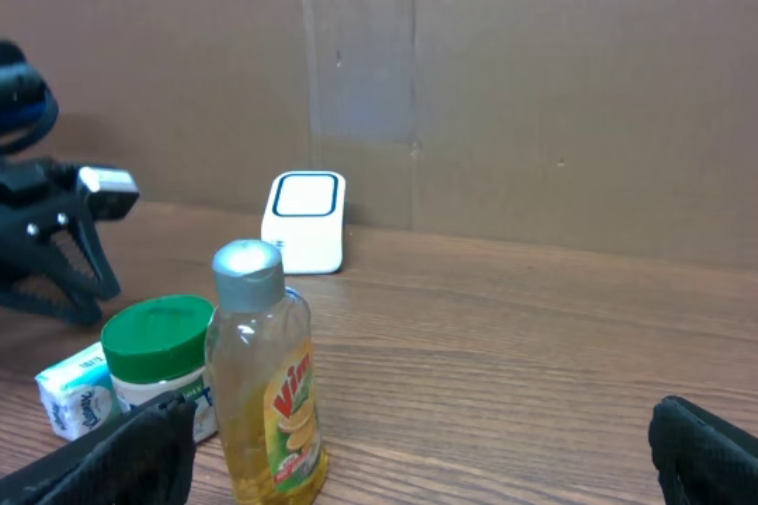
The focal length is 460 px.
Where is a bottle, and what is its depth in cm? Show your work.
Pixel: (263, 379)
Endpoints: (206, 380), (313, 367)
Size in the image = √((313 − 206)² + (380 − 367)²) = 108 px
Actual size ≈ 5.2 cm
Distance from the camera = focal length × actual size / size in the image = 460 × 5.2 / 108 = 22.1 cm
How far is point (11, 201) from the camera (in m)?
0.298
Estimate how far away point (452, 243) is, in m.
0.619
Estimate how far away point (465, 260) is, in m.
0.575
